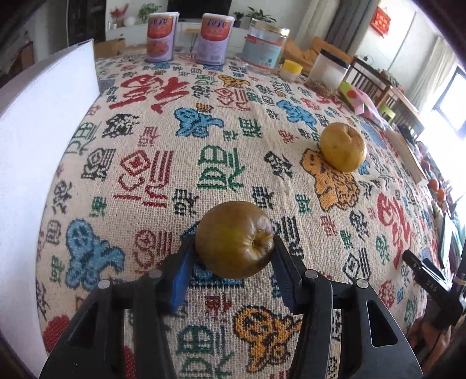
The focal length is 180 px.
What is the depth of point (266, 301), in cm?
11.4
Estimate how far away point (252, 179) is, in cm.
17.1
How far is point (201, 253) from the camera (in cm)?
10.0
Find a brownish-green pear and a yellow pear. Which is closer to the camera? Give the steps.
Brownish-green pear: pixel (234, 239), depth ~ 9.2 cm
Yellow pear: pixel (343, 151), depth ~ 18.0 cm
Comparison: 9.2 < 18.0
Closer: brownish-green pear
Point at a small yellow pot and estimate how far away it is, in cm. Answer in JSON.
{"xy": [292, 69], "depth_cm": 33.3}
